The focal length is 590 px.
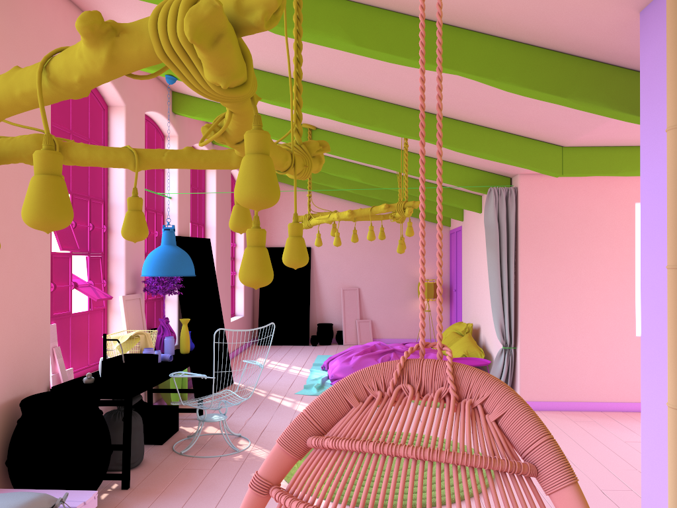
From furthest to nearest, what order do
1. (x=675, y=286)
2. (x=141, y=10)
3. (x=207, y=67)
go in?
1. (x=141, y=10)
2. (x=675, y=286)
3. (x=207, y=67)

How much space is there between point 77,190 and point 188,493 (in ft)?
10.0

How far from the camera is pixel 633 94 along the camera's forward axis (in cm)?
358

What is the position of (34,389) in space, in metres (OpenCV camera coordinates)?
(-2.38, 1.00, 4.58)

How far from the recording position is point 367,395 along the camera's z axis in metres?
1.26

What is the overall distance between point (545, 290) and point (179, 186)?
505 cm

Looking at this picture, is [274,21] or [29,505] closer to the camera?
[274,21]

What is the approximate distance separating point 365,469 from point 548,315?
6663 mm

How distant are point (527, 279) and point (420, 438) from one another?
6534 mm

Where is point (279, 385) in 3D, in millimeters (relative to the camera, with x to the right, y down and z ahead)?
(-885, 1862, 8769)

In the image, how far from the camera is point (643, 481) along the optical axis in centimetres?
290

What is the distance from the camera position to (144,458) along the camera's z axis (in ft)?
18.0

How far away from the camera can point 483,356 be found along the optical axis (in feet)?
28.8

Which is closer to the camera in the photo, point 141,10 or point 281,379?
point 141,10

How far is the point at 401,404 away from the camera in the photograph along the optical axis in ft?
3.96

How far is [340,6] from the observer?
3671 millimetres

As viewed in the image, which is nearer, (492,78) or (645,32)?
(645,32)

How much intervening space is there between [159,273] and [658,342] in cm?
429

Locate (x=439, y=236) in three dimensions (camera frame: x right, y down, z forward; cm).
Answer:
(22, -5, 128)

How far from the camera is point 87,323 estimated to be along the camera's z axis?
5.93 meters

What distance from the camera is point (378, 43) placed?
3.66m

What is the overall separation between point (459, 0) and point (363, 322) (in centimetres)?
1036

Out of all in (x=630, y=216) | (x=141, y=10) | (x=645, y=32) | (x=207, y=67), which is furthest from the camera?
(x=630, y=216)
